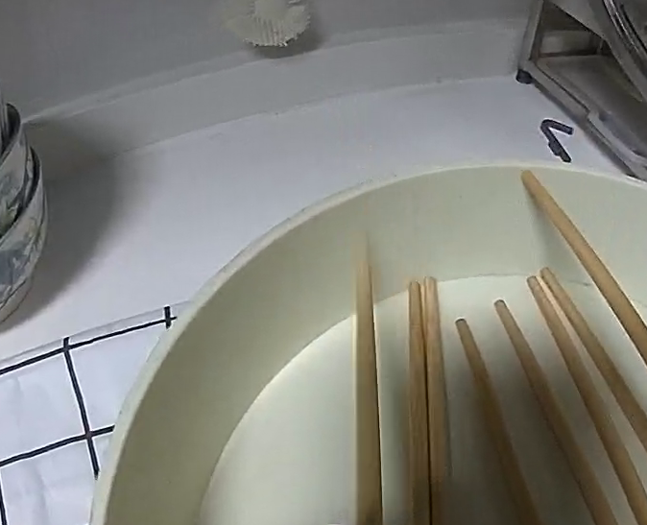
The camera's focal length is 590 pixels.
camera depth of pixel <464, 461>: 19 centimeters
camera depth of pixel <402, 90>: 40 centimeters
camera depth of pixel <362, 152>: 36 centimeters
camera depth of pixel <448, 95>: 40 centimeters
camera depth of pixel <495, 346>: 23 centimeters
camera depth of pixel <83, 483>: 21 centimeters
